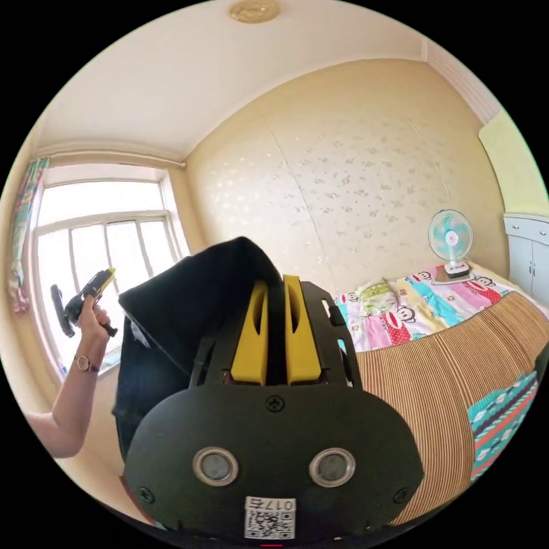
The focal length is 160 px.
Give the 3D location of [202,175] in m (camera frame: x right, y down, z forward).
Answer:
(-1.043, -1.533, 1.891)

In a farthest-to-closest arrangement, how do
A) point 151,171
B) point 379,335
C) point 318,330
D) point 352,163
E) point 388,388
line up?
point 151,171 > point 352,163 > point 379,335 > point 388,388 > point 318,330

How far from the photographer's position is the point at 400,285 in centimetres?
109.0

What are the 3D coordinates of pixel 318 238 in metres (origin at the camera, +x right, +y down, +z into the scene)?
(0.428, -0.402, 1.443)

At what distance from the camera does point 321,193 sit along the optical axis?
4.296 feet

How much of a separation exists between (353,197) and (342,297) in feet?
3.01

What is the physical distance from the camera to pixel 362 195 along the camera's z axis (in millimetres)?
1146

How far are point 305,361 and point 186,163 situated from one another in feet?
10.15

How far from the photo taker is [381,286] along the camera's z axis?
1.10m

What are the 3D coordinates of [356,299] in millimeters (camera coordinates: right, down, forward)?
(708, 159, 1247)

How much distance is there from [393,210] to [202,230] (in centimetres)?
231.8

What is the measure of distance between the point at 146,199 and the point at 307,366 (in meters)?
2.68

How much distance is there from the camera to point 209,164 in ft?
5.90

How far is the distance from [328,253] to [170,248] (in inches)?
77.99

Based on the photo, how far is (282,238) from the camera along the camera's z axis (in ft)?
5.31

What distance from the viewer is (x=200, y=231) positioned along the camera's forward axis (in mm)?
2073

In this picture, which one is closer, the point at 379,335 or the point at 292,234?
the point at 379,335

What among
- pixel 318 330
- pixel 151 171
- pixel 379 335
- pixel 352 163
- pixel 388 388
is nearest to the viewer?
pixel 318 330

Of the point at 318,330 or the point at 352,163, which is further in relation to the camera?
the point at 352,163

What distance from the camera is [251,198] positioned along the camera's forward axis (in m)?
1.66

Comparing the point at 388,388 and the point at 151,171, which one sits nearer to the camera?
the point at 388,388

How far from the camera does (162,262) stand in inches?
69.30

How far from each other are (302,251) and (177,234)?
5.518ft
